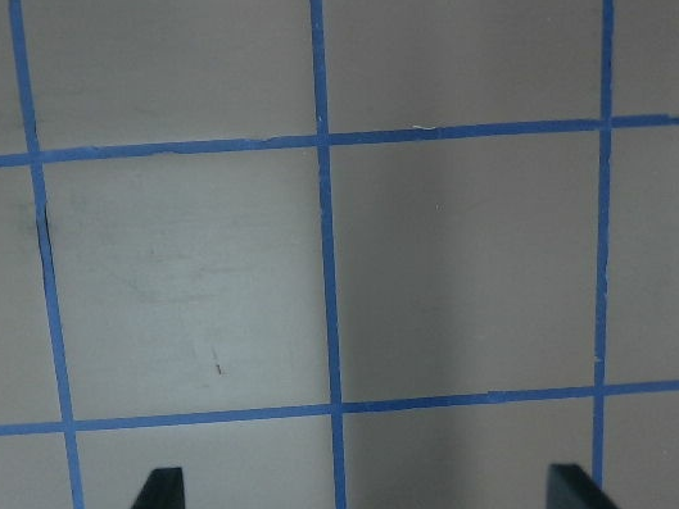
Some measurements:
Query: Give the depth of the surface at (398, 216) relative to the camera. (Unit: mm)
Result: approximately 513 millimeters
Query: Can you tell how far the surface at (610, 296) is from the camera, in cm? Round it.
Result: approximately 53 centimeters
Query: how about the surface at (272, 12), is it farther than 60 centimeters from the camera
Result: nope
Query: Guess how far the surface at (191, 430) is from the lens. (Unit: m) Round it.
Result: approximately 0.53 meters
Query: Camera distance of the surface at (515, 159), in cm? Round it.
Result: approximately 51 centimeters
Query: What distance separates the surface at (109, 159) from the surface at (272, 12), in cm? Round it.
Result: approximately 18 centimeters
